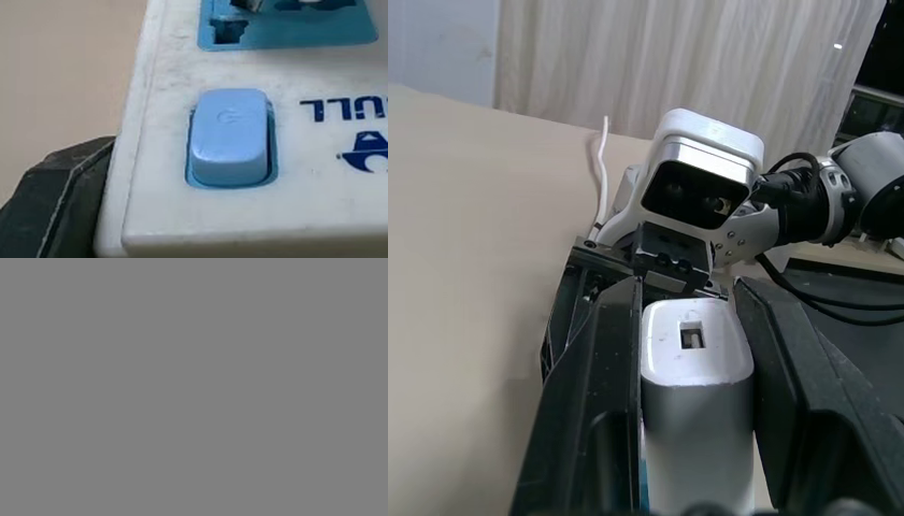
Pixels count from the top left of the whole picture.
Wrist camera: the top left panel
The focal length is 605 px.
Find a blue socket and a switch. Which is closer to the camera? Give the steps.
Blue socket: at (287, 15), depth ≈ 11.2 cm
Switch: at (229, 138), depth ≈ 8.1 cm
Compare the depths: 8.1 < 11.2
Answer: switch
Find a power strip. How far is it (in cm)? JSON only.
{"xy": [303, 148], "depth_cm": 8.4}
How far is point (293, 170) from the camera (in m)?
0.081
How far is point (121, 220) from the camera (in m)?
0.074
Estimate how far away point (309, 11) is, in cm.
11.4
